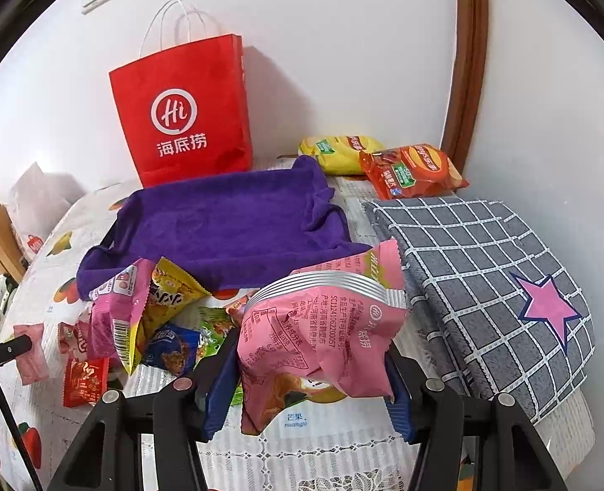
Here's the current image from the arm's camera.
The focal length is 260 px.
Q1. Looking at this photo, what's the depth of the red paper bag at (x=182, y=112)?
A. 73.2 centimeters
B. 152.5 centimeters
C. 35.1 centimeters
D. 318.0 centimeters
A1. C

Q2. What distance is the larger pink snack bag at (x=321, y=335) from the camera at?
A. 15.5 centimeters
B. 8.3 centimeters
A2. B

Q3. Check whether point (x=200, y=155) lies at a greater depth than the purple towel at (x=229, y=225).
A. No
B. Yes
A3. B

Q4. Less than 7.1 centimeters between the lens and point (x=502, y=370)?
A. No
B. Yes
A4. A

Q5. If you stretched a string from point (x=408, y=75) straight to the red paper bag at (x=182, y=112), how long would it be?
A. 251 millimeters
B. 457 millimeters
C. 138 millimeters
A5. B

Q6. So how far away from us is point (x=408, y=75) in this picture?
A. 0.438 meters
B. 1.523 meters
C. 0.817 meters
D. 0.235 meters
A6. A

